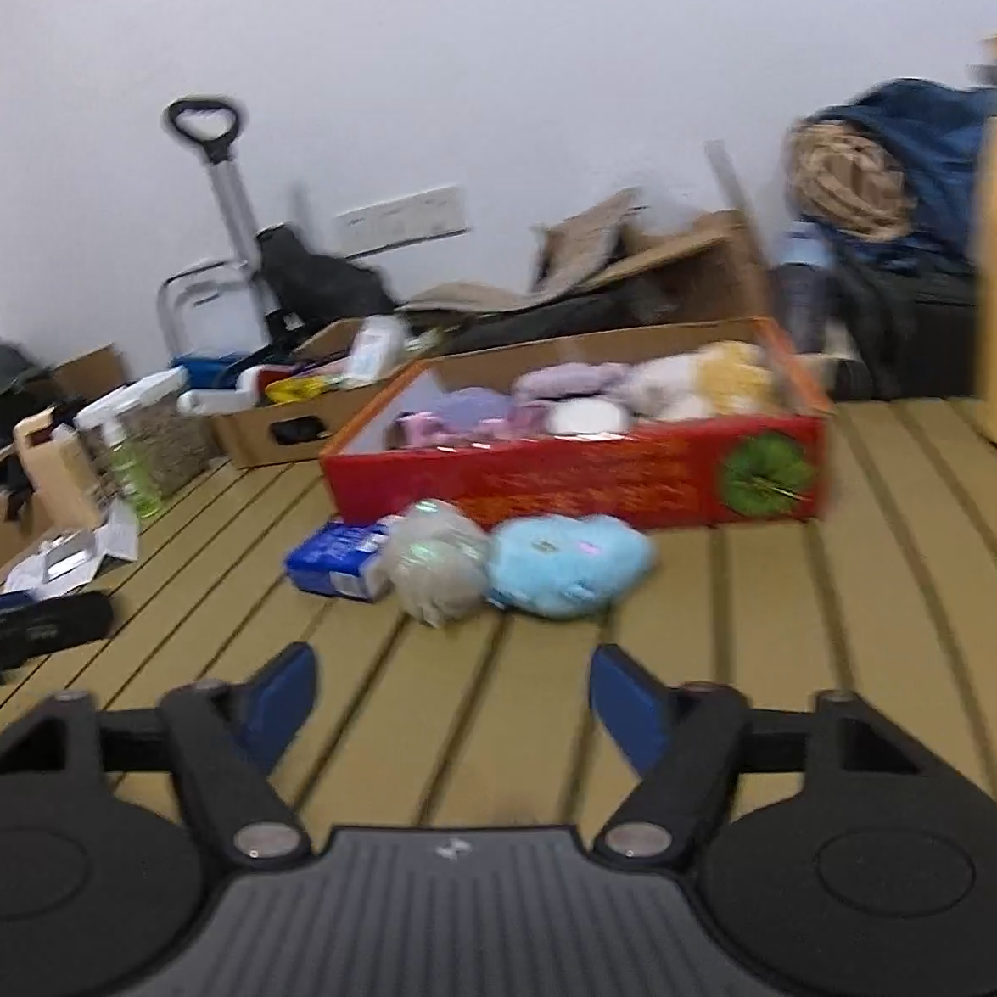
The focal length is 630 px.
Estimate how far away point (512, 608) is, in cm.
35.0
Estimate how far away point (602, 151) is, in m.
0.917
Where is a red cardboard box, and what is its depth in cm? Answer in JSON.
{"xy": [574, 472], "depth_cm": 37.1}
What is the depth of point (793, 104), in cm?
76.4
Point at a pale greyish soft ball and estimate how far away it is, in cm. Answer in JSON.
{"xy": [438, 552], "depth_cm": 33.0}
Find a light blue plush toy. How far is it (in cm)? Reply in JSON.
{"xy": [569, 557], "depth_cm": 32.4}
